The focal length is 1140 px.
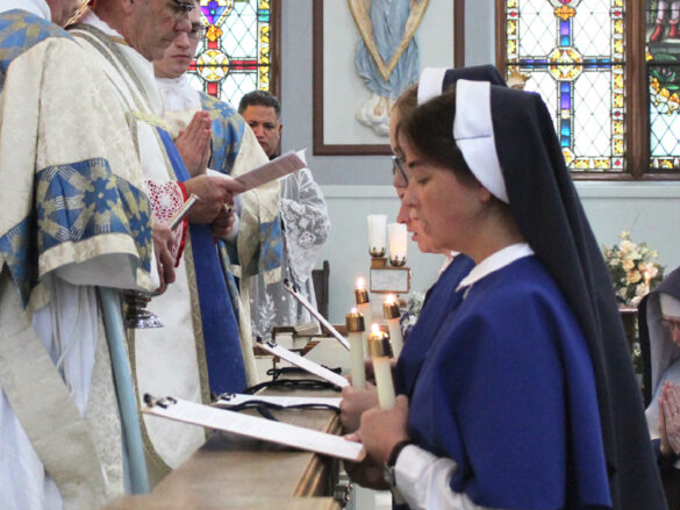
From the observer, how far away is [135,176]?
101 inches

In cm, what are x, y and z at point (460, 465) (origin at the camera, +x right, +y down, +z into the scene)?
(19, 32, 178)

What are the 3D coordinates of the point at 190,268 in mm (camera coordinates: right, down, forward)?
(-437, 40, 3324)

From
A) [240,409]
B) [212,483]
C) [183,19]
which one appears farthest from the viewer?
[183,19]

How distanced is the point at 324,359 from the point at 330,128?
6.05m

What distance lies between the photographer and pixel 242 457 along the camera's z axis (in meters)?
1.81

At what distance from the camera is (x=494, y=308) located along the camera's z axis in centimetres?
180

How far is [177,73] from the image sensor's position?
4775 mm

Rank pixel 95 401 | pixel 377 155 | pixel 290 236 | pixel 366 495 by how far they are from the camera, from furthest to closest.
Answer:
1. pixel 377 155
2. pixel 290 236
3. pixel 366 495
4. pixel 95 401

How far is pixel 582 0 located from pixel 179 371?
8.07 m

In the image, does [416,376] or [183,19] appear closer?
[416,376]

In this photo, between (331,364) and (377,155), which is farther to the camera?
(377,155)

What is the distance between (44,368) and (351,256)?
7464 mm

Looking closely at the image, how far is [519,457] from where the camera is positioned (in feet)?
5.61

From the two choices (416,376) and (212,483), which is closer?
(212,483)

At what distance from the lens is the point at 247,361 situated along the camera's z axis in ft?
11.3

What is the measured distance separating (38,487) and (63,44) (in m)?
0.97

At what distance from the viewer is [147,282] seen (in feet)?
8.37

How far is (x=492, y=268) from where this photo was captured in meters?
1.95

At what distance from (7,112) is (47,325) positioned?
489mm

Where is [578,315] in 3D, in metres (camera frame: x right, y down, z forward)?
(0.39, 0.10, 1.86)

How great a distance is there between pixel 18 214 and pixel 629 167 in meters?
8.42

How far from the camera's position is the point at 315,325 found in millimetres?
5007
